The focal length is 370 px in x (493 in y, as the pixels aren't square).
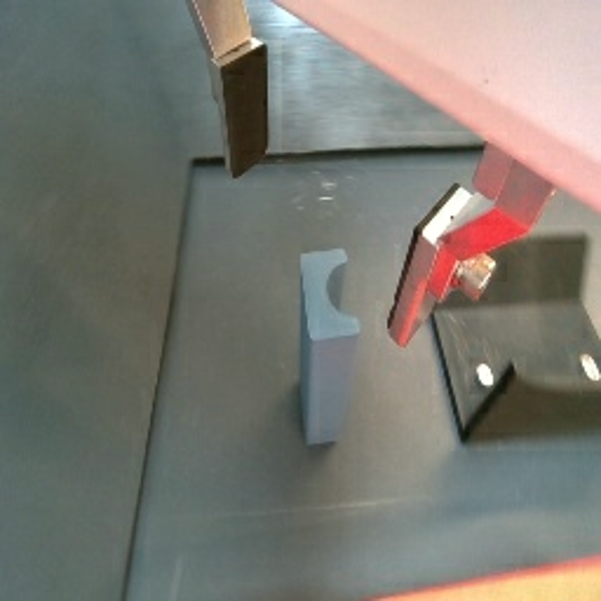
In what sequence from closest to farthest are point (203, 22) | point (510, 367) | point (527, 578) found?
point (203, 22) → point (527, 578) → point (510, 367)

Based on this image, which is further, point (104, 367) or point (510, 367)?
point (104, 367)

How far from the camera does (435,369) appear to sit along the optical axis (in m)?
0.267

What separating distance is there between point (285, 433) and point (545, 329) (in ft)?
0.665

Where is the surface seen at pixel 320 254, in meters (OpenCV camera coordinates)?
(0.013, -0.018, 0.185)

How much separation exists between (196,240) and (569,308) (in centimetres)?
30.6

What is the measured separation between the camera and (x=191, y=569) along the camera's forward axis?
0.694 ft

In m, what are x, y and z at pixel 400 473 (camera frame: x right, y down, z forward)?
(0.068, 0.082, 0.235)

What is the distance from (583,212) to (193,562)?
1.288ft

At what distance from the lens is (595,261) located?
12.27 inches

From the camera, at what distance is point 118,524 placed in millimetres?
208

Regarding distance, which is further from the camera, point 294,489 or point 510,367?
point 294,489

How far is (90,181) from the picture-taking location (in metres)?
0.263

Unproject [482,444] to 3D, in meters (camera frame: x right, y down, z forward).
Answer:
(0.125, 0.071, 0.242)

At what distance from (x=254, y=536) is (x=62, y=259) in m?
0.176

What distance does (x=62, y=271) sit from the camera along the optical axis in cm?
22.8

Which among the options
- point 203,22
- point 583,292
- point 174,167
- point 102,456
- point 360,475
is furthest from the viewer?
point 174,167

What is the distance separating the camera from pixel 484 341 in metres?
0.269

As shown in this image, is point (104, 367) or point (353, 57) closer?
point (104, 367)

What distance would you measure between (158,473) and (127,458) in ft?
0.070

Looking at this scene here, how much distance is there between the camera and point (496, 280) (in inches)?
10.95

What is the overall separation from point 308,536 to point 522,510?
0.433 ft

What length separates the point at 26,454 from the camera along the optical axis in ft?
0.608
